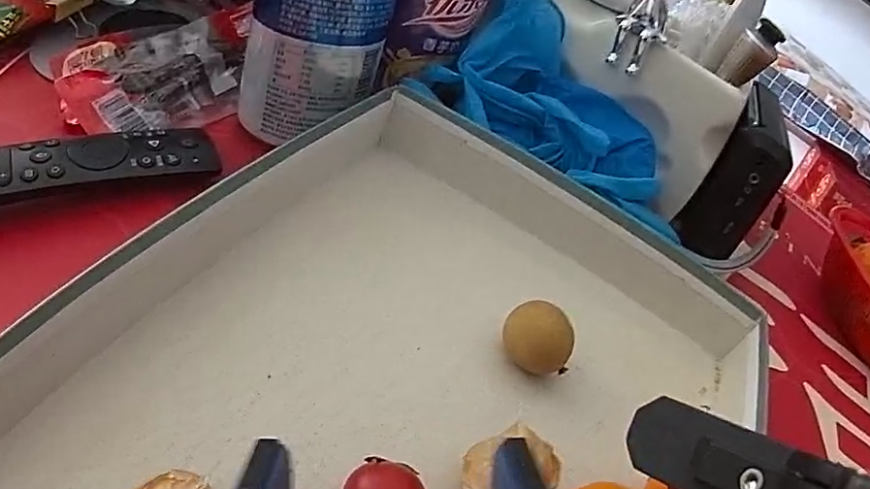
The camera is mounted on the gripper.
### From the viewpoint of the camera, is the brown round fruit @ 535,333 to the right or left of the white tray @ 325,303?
right

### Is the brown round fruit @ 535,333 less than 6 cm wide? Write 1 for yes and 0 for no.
1

